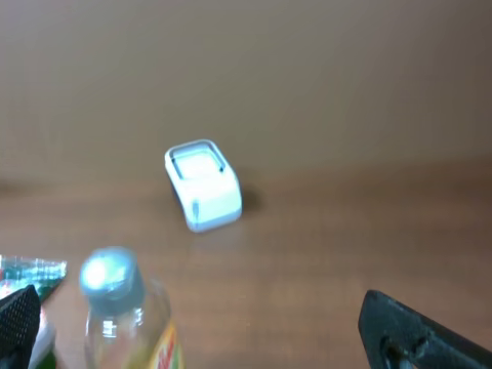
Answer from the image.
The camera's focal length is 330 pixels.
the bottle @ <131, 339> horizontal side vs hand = left
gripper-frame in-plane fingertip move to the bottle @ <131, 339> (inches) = 1.5 to the left, 3.2 down
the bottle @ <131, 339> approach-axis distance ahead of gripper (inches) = 2.2
